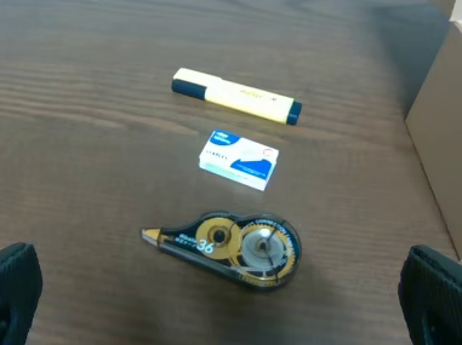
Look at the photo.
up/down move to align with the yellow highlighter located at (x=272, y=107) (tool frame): Down: 6.0 cm
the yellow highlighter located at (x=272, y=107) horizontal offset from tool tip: Right: 4.6 cm
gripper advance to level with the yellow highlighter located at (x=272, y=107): 23.9 cm
